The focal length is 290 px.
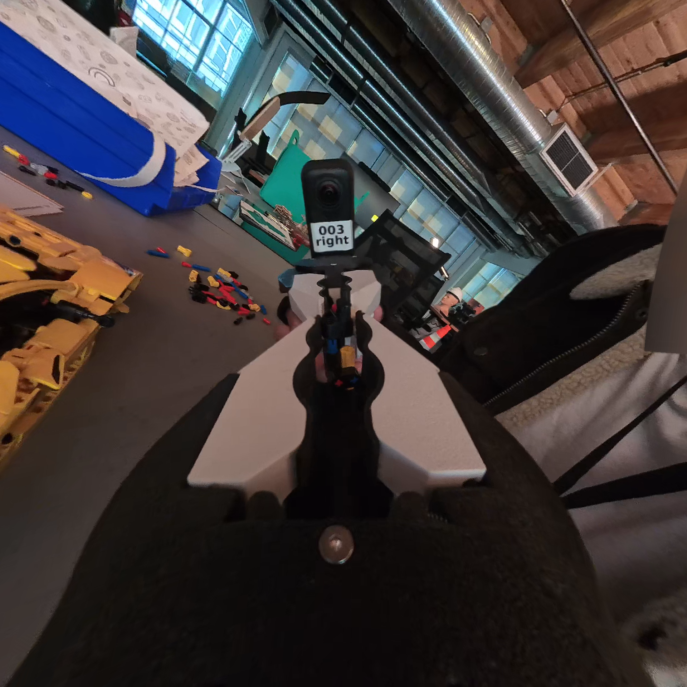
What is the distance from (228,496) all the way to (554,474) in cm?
28.2

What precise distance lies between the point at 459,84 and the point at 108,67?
12.188 ft

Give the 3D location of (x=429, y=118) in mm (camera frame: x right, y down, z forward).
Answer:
(1354, -3559, 4555)

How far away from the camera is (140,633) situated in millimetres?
40

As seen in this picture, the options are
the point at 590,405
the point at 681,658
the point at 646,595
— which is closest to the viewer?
the point at 681,658

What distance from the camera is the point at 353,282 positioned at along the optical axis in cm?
20.9

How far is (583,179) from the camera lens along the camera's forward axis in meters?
3.12

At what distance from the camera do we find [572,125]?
3487 mm

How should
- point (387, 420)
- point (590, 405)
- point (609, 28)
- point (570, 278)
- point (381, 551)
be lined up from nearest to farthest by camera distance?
point (381, 551) → point (387, 420) → point (590, 405) → point (570, 278) → point (609, 28)

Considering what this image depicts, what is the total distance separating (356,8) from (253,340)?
5.97 meters

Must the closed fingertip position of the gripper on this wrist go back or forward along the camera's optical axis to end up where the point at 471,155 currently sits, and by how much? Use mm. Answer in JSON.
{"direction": "forward", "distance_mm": 4613}

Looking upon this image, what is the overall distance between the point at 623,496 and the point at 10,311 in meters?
0.39

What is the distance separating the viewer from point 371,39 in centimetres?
417.7

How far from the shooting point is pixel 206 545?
0.162 ft

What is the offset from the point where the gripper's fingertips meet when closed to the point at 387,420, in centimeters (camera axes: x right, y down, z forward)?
(1.2, 3.5, -7.5)

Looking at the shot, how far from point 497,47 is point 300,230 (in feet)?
12.65

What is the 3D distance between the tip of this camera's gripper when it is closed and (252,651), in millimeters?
127

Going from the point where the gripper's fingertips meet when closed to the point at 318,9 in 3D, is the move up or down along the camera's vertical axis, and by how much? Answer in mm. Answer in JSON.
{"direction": "up", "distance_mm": 4709}

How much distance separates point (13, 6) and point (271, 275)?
439mm

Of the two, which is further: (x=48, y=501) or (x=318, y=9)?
(x=318, y=9)

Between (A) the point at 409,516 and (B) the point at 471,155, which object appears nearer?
(A) the point at 409,516

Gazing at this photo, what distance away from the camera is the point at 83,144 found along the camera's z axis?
0.35 m

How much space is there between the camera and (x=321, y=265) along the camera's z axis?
0.25 metres

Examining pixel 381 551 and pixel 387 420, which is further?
pixel 387 420

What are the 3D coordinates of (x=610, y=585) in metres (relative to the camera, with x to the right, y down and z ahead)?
(0.183, 0.165, 0.197)

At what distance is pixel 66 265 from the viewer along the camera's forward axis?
176mm

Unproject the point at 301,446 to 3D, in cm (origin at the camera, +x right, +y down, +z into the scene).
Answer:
(-1.0, 2.5, 7.1)
